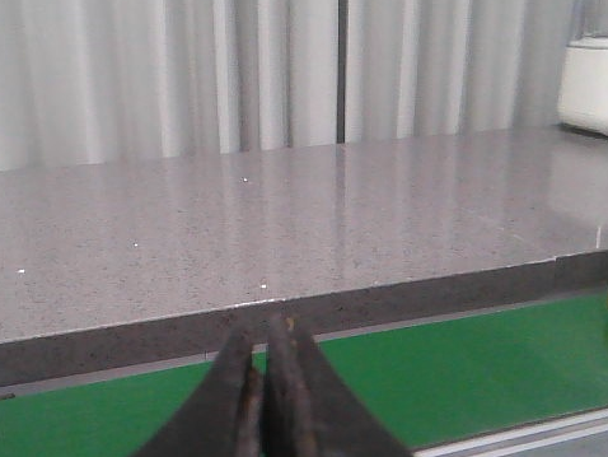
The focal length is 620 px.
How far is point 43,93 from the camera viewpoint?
1.092 metres

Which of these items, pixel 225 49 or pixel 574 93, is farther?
pixel 574 93

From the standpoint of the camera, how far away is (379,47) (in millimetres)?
1278

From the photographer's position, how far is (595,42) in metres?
1.267

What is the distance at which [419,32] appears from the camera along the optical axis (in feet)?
4.234

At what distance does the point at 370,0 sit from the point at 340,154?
32.2cm

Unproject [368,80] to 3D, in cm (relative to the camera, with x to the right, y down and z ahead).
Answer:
(13.0, -30.1, 128.4)

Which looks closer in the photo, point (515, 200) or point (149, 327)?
point (149, 327)

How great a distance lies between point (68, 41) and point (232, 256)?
2.022 ft

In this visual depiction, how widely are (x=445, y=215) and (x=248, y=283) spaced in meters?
0.312

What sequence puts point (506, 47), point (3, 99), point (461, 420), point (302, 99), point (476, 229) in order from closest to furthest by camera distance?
point (461, 420), point (476, 229), point (3, 99), point (302, 99), point (506, 47)

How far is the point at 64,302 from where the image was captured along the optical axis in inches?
22.77

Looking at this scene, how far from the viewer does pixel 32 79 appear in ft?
3.542

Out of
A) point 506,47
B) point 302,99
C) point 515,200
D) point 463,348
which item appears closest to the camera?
point 463,348

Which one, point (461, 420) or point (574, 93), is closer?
point (461, 420)

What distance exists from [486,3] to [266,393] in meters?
1.382

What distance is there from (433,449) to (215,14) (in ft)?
3.035

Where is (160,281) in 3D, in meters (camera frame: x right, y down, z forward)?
(-0.144, 0.054, 0.621)

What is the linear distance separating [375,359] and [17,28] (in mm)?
884

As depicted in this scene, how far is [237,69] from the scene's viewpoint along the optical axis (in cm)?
118.3

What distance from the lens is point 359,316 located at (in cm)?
60.8

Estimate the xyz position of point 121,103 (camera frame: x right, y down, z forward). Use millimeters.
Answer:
(-337, -230, 1137)

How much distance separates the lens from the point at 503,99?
1.401 m
